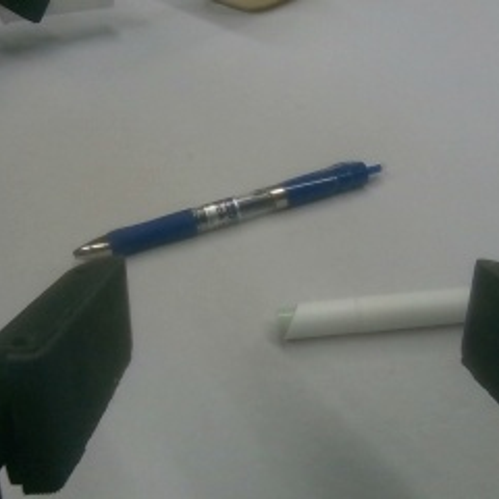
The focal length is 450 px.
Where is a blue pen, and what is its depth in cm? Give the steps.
Position in the image: (342, 177)
Edge pixels: (75, 256), (378, 166)
Size in the image = sqrt((378 - 75)**2 + (256 - 166)**2) = 316 px
Real size ~ 14.8 cm
Depth = focal length * real size / size in the image = 450 * 14.8 / 316 = 21.1 cm
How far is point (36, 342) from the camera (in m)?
0.066
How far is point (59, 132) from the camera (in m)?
0.278
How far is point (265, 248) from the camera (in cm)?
20.0
